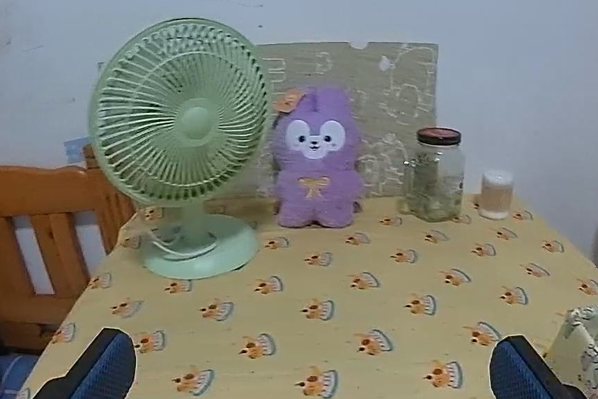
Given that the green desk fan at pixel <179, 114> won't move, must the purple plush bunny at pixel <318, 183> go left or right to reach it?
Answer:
left
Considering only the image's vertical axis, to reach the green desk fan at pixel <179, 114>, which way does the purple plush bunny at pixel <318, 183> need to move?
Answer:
up
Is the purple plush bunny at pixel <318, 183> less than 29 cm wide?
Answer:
yes
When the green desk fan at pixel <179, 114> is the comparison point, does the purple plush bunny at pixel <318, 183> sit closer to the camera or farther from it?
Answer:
farther
